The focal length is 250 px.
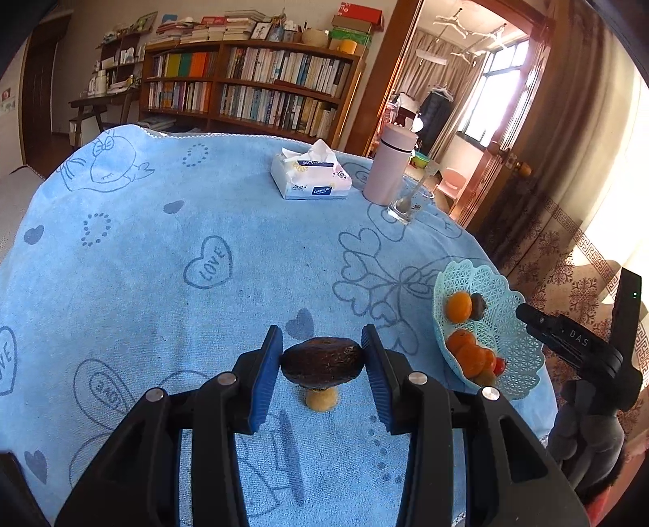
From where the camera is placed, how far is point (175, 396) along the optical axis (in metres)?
0.07

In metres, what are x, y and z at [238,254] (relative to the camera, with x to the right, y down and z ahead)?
(-0.101, -0.015, 0.292)

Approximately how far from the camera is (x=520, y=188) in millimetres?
831

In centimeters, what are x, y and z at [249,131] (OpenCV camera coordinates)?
(-44.7, -83.3, 132.3)

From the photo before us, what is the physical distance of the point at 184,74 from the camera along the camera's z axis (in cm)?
114.2

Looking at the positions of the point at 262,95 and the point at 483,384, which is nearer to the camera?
the point at 483,384

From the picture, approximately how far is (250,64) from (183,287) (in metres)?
1.48

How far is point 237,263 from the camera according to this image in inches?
11.14

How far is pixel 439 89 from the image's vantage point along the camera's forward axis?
3.31m

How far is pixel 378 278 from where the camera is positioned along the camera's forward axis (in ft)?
1.09

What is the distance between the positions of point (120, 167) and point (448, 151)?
15.139 feet

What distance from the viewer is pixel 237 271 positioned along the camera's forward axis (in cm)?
27.4

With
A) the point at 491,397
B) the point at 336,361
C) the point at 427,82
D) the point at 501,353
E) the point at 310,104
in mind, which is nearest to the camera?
the point at 491,397

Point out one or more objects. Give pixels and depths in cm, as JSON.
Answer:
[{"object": "tissue pack", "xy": [310, 178], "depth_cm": 39.3}, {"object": "small yellow fruit", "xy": [321, 399], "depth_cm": 18.8}, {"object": "dark brown fruit", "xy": [322, 362], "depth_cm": 10.7}, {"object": "blue cloth", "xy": [162, 283], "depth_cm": 23.1}]

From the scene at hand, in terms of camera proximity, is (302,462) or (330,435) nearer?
(302,462)

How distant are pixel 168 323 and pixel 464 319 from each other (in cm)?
35.5

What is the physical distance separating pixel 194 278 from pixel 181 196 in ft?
0.54

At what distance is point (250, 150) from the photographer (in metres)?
0.45
